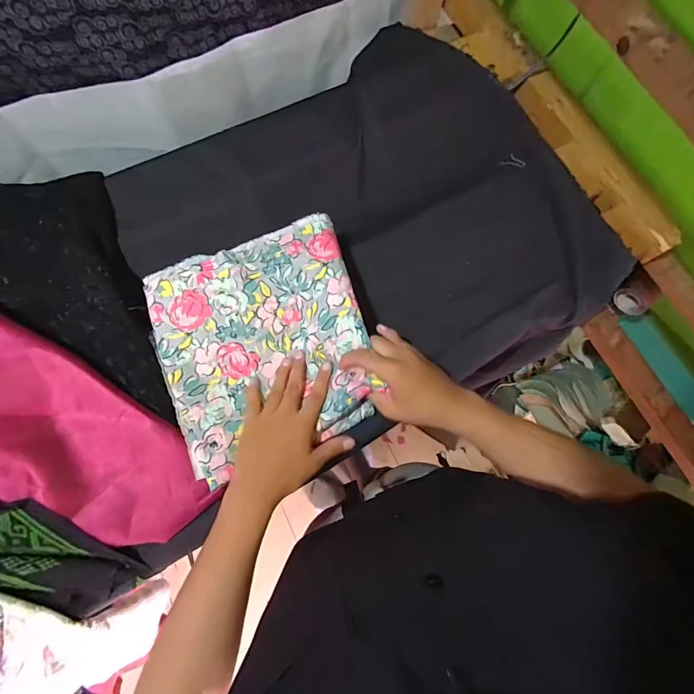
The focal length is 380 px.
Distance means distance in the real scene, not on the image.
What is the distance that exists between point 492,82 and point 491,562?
24.81 inches

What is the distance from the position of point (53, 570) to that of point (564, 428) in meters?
0.748

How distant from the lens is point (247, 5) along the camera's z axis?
58.9 cm

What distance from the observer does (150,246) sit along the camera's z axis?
51.4 centimetres

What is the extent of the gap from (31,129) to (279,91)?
427 mm

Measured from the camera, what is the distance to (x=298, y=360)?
1.431 feet

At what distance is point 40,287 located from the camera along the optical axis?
0.421 metres

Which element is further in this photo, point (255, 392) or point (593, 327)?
point (593, 327)

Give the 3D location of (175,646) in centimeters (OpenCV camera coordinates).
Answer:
(-13.9, 24.2, 30.9)

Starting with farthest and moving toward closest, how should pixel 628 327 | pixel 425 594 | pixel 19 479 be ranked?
pixel 628 327, pixel 19 479, pixel 425 594

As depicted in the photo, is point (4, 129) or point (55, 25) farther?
point (4, 129)

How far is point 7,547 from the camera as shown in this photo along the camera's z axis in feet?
1.152

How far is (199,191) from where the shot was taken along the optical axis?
0.523 m

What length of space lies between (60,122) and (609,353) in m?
0.922

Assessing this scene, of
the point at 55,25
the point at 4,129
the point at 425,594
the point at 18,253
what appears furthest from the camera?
the point at 4,129

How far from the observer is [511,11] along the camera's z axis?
0.831 meters

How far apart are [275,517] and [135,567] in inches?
33.91

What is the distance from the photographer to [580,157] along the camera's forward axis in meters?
0.575

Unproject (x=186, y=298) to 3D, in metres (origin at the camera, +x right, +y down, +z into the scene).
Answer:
(-0.183, -0.055, 0.436)

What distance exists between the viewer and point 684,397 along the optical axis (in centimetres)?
79.8

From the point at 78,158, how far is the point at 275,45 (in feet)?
1.341

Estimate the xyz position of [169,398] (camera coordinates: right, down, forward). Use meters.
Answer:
(-0.194, 0.056, 0.418)

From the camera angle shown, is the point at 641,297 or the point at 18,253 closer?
the point at 18,253
